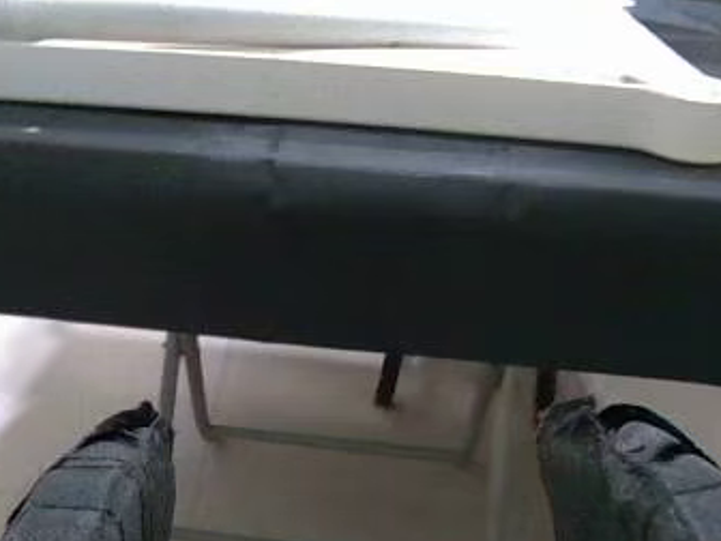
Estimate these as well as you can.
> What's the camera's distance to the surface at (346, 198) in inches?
approx. 19.0 inches
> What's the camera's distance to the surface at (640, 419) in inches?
approx. 3.7 inches
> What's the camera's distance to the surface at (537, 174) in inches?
approx. 19.0 inches
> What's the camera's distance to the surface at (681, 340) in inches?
approx. 19.4 inches
